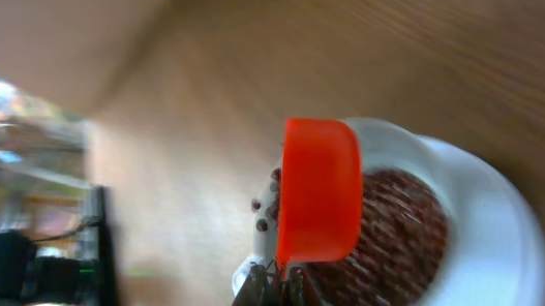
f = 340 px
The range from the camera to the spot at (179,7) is 29.1 inches.
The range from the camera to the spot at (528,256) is 6.3 inches.
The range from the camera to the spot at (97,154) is 29.3 inches.
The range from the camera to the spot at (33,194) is 84.6 inches.
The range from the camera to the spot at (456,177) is 7.3 inches.
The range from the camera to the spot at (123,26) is 32.6 inches.
